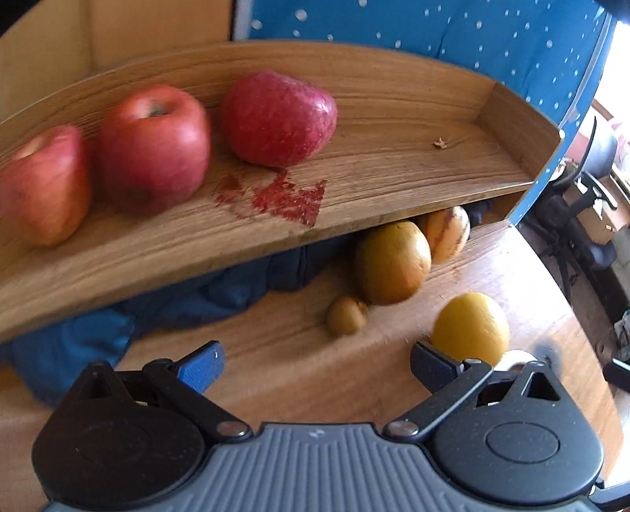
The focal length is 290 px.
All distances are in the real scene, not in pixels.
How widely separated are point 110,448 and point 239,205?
13.5 cm

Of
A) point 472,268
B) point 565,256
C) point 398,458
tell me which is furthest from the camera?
point 565,256

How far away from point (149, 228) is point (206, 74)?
0.103 metres

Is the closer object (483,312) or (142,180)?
(142,180)

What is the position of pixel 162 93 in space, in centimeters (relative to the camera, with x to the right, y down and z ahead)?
(-8.0, -9.3, 11.5)

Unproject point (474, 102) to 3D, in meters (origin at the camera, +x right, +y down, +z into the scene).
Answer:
(0.182, -0.197, 0.260)

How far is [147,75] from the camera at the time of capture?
12.4 cm

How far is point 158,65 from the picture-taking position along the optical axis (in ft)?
0.402

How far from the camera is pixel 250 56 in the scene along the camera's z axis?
147 mm

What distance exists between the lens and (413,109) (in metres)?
0.239

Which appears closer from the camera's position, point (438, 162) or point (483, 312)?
point (483, 312)

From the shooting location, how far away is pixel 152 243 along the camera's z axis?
13.3 centimetres

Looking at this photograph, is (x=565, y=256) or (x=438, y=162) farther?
(x=565, y=256)

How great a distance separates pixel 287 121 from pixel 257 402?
0.531 feet

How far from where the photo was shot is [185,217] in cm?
14.5

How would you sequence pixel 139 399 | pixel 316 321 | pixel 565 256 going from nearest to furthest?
pixel 139 399
pixel 316 321
pixel 565 256

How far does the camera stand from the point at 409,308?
218 mm

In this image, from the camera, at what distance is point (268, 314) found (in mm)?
197

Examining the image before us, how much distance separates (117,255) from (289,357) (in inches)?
4.77

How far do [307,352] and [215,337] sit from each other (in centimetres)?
6.2

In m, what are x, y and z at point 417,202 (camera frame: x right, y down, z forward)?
(0.067, -0.047, 0.185)

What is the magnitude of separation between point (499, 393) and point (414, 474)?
0.180 feet

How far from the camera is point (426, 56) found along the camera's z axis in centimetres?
21.1
